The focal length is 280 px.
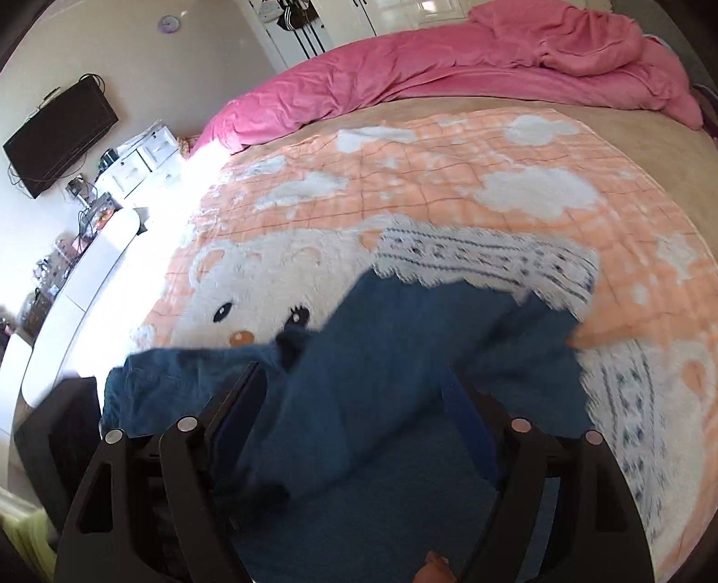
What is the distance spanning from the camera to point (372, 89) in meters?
0.600

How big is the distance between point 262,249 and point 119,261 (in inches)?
51.81

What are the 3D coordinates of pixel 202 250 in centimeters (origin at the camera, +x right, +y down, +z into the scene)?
(-26.8, -7.1, 42.5)

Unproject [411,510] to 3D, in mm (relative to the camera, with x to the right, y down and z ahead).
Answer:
(30, 121, 119)

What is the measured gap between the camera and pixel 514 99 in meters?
0.440

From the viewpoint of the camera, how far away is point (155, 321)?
0.360m

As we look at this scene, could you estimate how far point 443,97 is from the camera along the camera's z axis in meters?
0.530

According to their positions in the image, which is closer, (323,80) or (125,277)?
(125,277)

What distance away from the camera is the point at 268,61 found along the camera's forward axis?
2299 mm

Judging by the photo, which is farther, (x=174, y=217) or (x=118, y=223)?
(x=118, y=223)

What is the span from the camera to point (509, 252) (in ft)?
0.687

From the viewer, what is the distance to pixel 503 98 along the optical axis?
0.452m

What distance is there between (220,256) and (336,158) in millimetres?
252

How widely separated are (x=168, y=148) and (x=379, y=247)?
1757 mm

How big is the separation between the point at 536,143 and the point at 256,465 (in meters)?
0.481

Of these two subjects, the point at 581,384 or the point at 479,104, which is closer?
the point at 581,384

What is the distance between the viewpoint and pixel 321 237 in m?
0.322

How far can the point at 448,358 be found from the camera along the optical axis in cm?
16.6

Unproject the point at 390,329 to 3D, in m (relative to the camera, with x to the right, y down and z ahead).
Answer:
(0.022, 0.026, 0.191)

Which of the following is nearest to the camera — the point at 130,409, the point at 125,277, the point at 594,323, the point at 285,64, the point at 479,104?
the point at 594,323

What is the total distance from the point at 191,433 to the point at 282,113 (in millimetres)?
853

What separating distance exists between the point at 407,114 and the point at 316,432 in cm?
59.3

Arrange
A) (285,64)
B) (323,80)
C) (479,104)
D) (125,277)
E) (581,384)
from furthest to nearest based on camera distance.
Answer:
(285,64) → (323,80) → (125,277) → (479,104) → (581,384)
